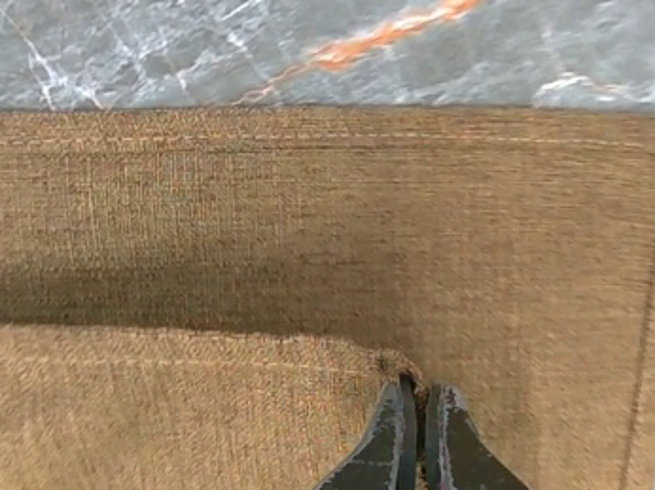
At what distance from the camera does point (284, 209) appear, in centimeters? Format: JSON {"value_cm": 18.4}
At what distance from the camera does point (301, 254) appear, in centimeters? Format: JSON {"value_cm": 18.6}
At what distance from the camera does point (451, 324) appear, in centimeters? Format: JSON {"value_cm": 19.1}
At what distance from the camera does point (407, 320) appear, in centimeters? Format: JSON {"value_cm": 19.0}
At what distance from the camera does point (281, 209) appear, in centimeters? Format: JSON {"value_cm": 18.4}
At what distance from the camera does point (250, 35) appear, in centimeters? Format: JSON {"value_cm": 17.9}
